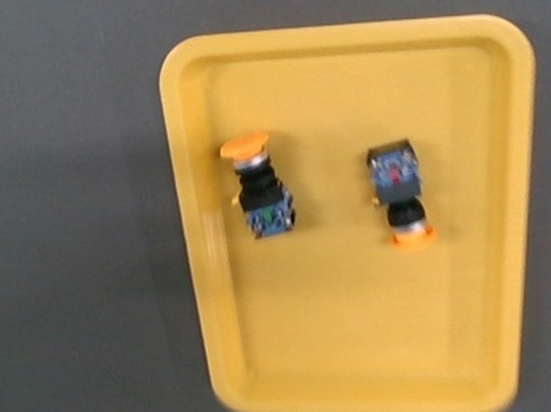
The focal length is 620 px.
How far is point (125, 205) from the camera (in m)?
0.528
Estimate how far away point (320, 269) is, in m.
0.527
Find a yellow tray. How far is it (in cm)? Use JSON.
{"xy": [331, 324], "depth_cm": 54.7}
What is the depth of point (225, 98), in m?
0.481
